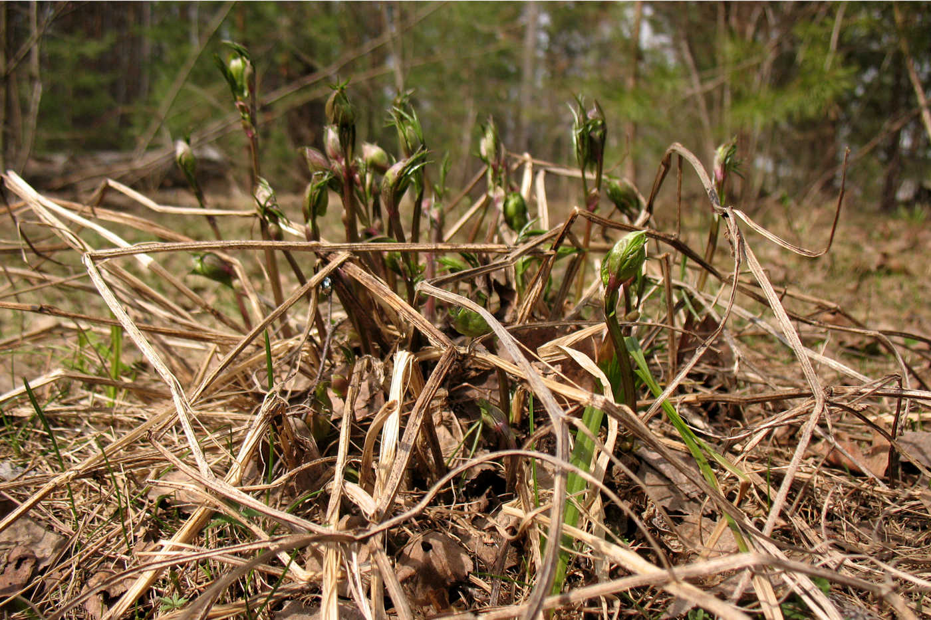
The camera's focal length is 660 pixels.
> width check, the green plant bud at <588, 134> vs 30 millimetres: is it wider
No
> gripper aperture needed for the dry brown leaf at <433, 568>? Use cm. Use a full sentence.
The width across the dry brown leaf at <433, 568> works out to 3.3 centimetres.
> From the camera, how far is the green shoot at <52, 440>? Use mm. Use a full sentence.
From where the picture was taken, the green shoot at <52, 440> is about 328 millimetres away.
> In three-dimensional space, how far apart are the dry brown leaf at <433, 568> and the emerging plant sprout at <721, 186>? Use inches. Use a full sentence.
The emerging plant sprout at <721, 186> lies at a distance from the dry brown leaf at <433, 568> of about 9.9 inches.
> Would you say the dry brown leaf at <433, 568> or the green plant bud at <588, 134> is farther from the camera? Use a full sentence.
Of the dry brown leaf at <433, 568> and the green plant bud at <588, 134>, the more distant from the viewpoint is the green plant bud.
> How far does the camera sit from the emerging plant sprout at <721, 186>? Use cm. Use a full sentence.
The emerging plant sprout at <721, 186> is at a depth of 36.7 centimetres.
